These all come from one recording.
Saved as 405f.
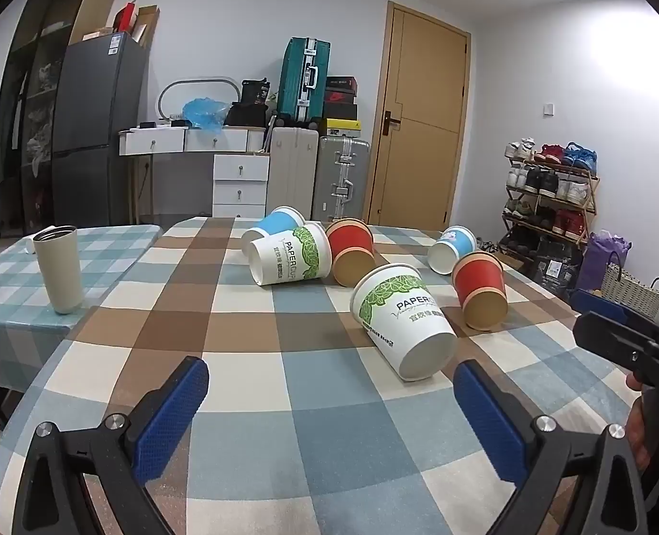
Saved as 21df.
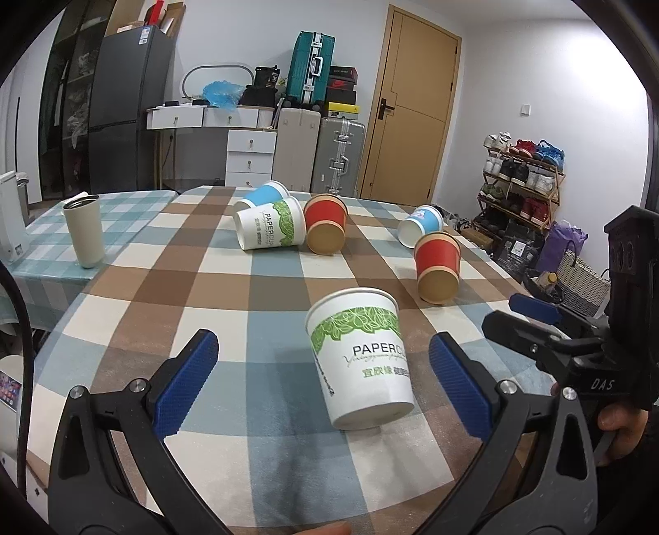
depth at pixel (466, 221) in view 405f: 288.5 centimeters
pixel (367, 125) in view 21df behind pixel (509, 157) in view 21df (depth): 81.2 centimeters
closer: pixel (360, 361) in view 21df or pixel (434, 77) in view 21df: pixel (360, 361) in view 21df
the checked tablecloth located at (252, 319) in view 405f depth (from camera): 29.6 centimeters
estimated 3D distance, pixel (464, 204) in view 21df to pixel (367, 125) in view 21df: 137.2 centimeters
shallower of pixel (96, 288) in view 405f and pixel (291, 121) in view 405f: pixel (96, 288) in view 405f
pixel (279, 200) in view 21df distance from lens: 37.0 centimeters
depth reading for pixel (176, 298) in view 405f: 30.9 centimeters
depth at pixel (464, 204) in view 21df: 247.1 centimeters
